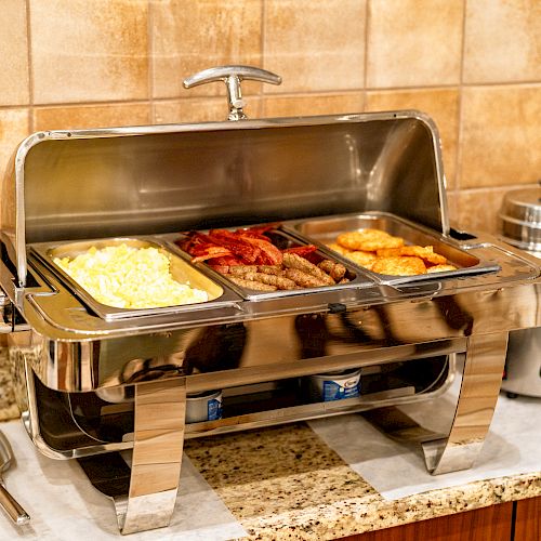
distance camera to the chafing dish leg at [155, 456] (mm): 1841
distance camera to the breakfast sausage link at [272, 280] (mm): 1952
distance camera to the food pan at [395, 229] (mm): 2229
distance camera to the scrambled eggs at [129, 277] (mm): 1966
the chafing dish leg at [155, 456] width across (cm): 5.6
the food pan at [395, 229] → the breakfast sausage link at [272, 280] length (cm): 33.5
